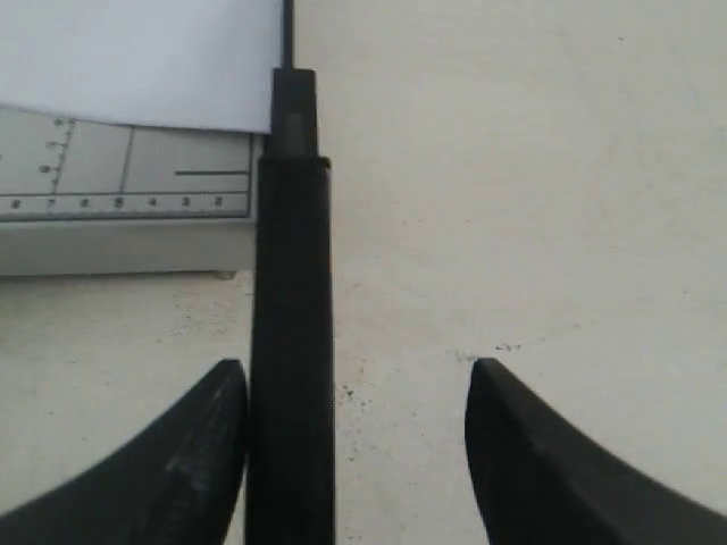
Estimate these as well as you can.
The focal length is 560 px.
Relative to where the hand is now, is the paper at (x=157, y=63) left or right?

Left!

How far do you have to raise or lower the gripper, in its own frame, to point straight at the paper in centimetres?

The paper is 6.4 centimeters up.

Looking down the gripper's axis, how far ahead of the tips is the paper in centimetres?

11.2 centimeters more.

